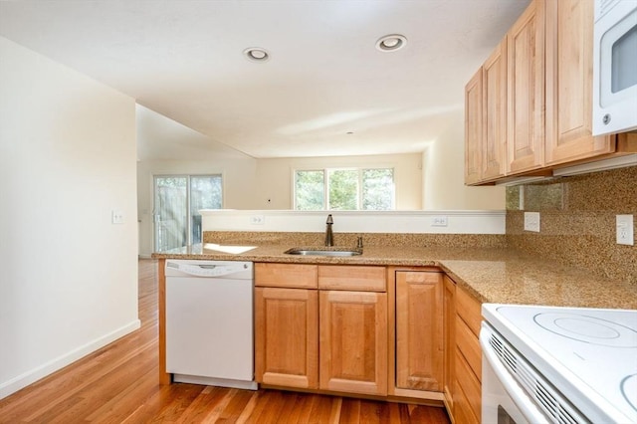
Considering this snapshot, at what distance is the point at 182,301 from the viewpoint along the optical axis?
2033 millimetres

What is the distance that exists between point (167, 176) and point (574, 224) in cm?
737

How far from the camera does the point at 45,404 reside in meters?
1.90

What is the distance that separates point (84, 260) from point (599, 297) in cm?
318

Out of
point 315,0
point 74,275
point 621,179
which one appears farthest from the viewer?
point 74,275

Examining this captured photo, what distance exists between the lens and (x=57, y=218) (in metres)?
2.32

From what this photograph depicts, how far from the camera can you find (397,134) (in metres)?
4.48

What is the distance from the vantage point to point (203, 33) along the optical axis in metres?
1.86

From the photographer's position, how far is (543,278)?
1366 mm

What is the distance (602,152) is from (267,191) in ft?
20.3

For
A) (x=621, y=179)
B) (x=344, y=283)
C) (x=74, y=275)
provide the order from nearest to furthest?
1. (x=621, y=179)
2. (x=344, y=283)
3. (x=74, y=275)

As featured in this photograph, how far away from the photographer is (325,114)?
3484 mm

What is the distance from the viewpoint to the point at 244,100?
2.99 metres

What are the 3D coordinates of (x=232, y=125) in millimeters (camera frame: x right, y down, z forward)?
(-1075, -1075, 3953)

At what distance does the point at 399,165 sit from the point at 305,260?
485 centimetres

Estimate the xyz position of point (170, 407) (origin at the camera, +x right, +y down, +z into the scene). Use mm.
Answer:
(-869, 1150, 1862)

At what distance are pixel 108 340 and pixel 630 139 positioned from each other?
11.5 feet

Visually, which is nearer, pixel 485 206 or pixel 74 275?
pixel 74 275

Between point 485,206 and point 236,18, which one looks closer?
point 236,18

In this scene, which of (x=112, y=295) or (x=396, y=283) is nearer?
(x=396, y=283)

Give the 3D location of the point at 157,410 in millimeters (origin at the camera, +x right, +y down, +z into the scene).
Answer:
(-931, 1151, 1835)

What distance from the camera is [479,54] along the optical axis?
6.97 feet

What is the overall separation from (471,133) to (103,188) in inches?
113
